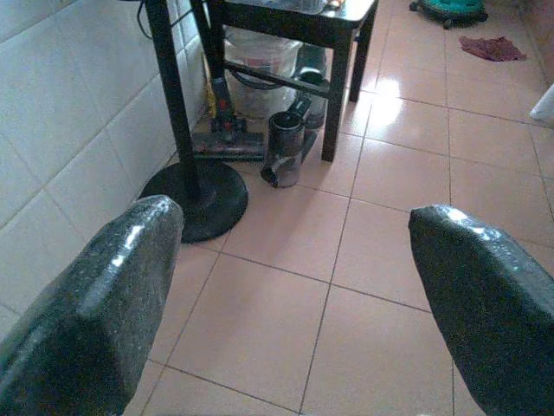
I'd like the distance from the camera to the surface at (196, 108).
115.0cm

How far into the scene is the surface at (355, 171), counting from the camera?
106.7cm

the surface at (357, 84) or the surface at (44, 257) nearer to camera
the surface at (44, 257)

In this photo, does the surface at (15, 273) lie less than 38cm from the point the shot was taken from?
no

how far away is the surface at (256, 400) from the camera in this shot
69.5cm

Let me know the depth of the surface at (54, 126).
63.6cm

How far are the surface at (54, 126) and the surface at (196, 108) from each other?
56.0cm

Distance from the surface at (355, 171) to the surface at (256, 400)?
67.4cm

